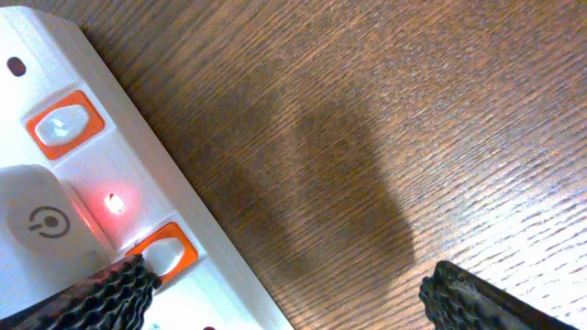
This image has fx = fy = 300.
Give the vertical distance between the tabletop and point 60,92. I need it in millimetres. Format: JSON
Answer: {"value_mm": 23}
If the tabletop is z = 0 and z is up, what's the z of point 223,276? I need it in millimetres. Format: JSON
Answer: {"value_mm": 19}
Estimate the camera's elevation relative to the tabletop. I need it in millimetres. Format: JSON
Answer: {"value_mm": 108}
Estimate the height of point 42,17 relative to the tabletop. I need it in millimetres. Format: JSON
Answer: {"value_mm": 18}
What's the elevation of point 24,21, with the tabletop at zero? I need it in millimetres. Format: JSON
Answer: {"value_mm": 22}
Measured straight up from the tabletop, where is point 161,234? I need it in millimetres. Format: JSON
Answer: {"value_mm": 24}
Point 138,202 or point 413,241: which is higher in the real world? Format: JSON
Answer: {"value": "point 138,202"}
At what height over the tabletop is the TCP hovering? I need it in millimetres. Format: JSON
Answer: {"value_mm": 21}
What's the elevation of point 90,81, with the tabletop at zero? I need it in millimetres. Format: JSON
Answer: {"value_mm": 18}
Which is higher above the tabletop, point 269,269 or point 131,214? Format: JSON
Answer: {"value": "point 131,214"}
